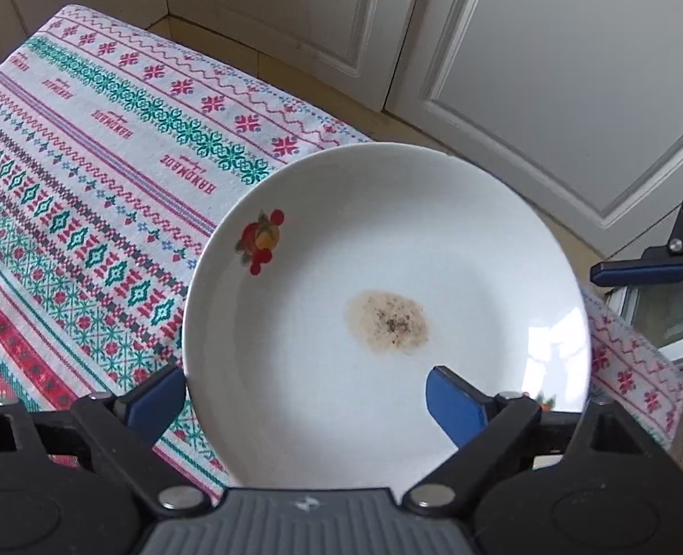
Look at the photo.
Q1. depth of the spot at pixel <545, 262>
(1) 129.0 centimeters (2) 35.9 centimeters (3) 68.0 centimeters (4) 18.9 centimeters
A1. 4

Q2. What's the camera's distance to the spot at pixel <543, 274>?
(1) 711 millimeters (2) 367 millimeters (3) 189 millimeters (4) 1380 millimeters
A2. 3

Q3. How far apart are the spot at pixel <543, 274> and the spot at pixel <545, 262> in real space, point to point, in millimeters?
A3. 6 millimeters

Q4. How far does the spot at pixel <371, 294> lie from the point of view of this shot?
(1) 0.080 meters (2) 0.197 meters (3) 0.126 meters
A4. 2

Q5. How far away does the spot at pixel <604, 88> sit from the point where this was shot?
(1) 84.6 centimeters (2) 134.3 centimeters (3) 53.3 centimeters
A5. 3

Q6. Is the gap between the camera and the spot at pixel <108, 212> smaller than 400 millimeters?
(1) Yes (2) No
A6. 1

